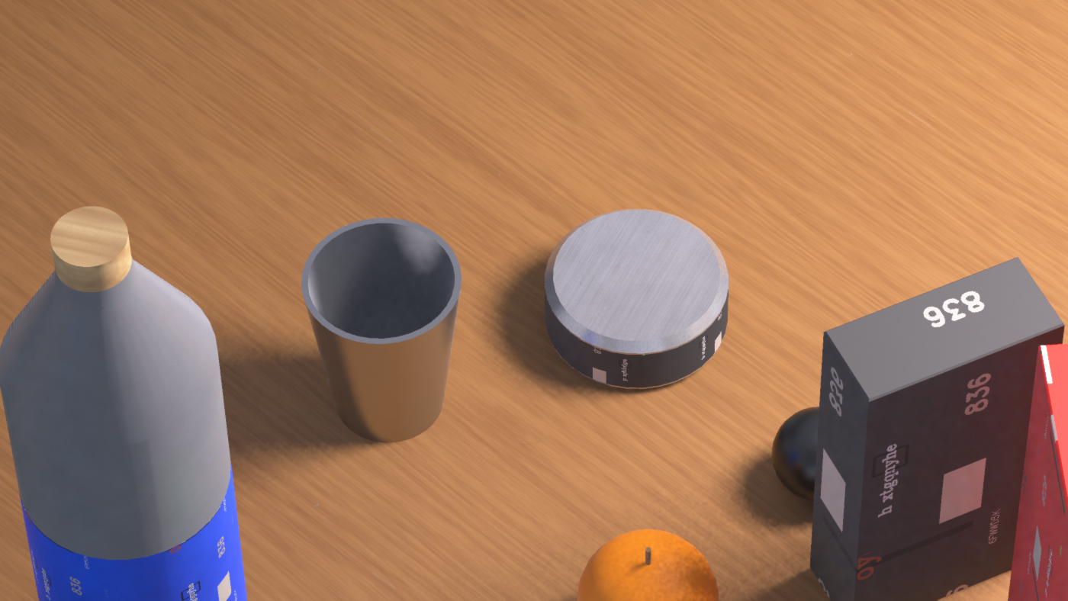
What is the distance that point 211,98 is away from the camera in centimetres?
218.3

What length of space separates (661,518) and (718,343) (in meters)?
0.097

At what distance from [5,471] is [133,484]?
0.890ft

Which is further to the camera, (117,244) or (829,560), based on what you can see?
(829,560)

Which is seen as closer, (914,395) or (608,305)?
(914,395)

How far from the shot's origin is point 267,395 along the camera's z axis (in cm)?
207.2

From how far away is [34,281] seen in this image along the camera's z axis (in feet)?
6.941

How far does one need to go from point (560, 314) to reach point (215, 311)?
167 millimetres

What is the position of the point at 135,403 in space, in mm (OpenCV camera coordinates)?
(-156, 40, 1762)

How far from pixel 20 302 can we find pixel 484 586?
0.895 feet

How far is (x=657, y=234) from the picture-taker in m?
2.082

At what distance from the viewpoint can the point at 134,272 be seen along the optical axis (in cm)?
175.0

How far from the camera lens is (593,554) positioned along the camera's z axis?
196.6 cm

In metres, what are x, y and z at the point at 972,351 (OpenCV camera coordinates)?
(0.182, 0.021, 1.863)

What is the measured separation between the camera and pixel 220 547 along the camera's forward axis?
1.862 meters

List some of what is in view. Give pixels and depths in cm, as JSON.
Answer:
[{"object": "box", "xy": [927, 438], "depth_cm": 189.0}, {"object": "can", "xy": [636, 298], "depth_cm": 205.9}]

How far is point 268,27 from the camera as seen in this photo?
221.1 cm

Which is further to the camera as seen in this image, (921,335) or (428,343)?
(428,343)
